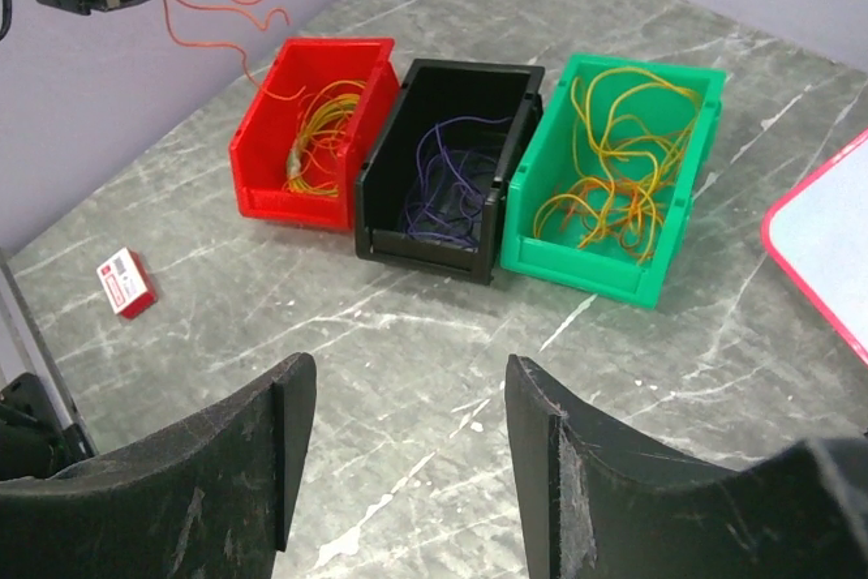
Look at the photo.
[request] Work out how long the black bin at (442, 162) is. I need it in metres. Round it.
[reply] 0.18
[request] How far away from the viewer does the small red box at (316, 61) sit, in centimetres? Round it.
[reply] 57
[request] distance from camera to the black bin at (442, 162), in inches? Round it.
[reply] 20
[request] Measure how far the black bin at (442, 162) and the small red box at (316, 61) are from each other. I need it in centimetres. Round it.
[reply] 18
